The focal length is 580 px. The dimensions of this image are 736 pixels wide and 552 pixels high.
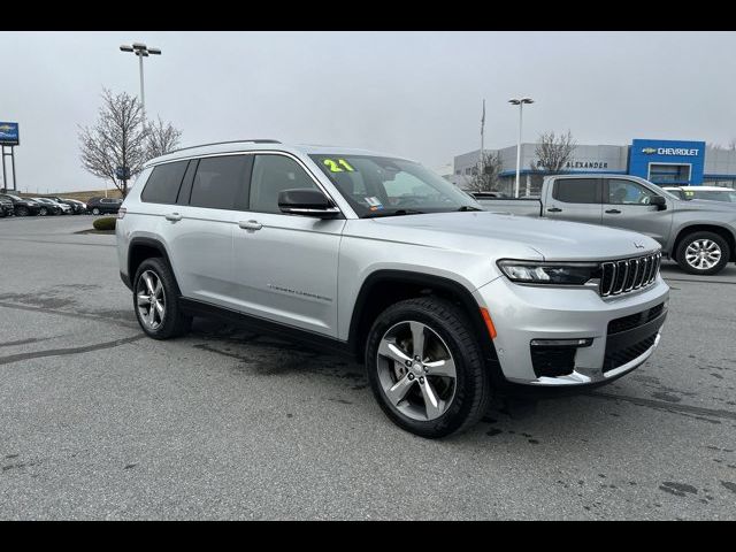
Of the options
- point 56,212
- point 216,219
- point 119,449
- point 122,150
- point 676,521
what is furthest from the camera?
point 56,212

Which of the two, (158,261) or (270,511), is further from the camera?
(158,261)

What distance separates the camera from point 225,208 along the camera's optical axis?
4.67 meters

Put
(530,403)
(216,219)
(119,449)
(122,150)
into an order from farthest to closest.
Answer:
(122,150) > (216,219) > (530,403) > (119,449)

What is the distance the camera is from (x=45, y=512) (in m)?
2.61

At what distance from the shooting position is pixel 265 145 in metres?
4.55

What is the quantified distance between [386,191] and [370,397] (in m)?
1.50

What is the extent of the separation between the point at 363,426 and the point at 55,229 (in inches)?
1093

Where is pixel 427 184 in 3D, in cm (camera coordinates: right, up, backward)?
(47, 73, -460)

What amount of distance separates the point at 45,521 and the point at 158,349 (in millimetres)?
2846

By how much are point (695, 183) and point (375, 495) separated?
54.8 m

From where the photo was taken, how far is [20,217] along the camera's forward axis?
4156 centimetres

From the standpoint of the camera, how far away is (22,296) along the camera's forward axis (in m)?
8.25

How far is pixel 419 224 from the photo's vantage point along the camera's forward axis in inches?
139

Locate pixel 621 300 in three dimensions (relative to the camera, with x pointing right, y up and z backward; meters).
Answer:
(1.42, -0.14, -3.21)

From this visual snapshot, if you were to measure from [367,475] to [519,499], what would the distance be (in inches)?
29.9

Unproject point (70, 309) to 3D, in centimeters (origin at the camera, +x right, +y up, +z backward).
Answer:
(-372, -42, -719)

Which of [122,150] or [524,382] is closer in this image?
[524,382]

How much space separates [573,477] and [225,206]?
3233 millimetres

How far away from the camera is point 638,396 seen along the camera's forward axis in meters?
4.11

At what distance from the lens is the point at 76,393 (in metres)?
4.12

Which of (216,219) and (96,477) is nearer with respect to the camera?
(96,477)

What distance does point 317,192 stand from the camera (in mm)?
3654
